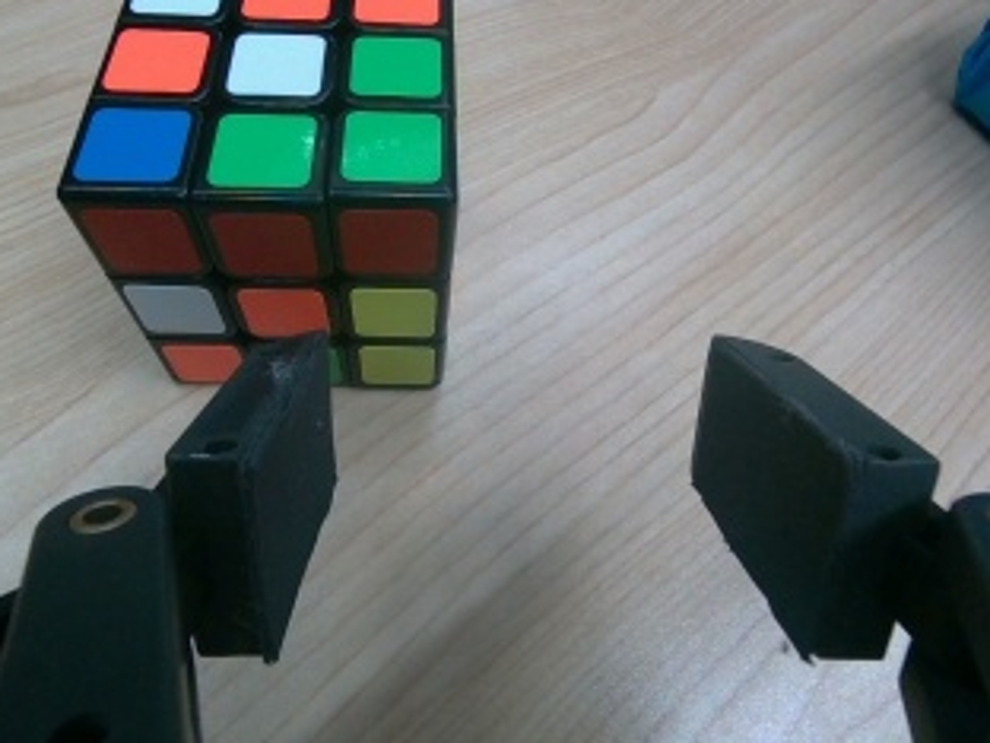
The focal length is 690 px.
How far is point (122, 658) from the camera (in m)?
0.046
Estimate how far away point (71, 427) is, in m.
0.136
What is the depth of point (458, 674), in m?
0.119
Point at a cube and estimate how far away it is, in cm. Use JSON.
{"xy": [264, 173], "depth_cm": 9.7}
